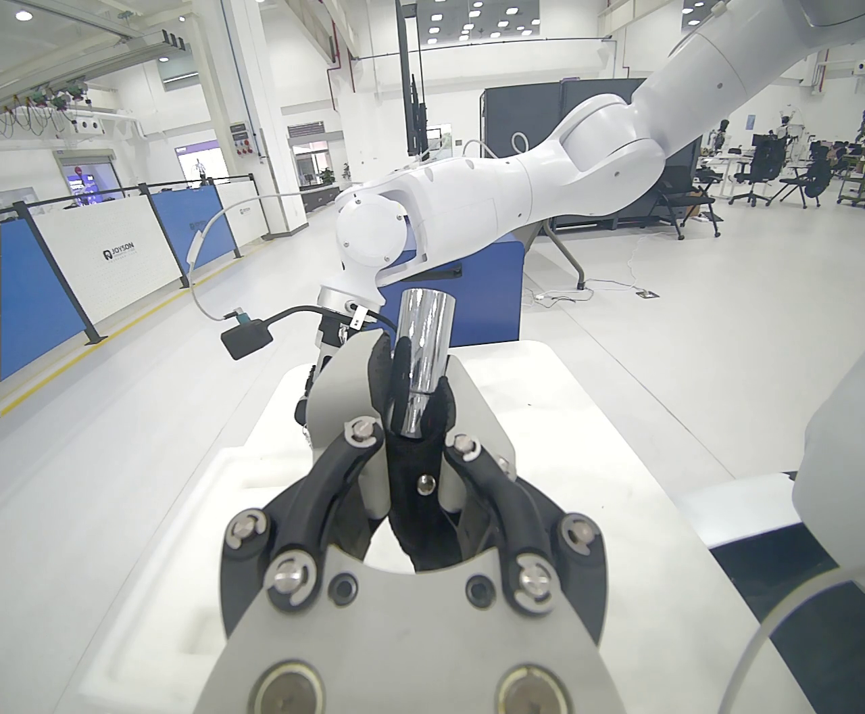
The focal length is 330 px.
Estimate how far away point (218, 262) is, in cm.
486.6
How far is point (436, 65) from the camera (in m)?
5.412
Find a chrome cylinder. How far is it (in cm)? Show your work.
Location: (423, 351)
Opposite edges: (409, 436), (429, 289)
Apparent span = √((429 - 409)² + (436 - 289)²) = 148 px
Real span ≈ 5.6 cm
Distance from the camera = focal length · real span / apparent span = 330 · 5.6 / 148 = 12.5 cm
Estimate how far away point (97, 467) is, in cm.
142.4
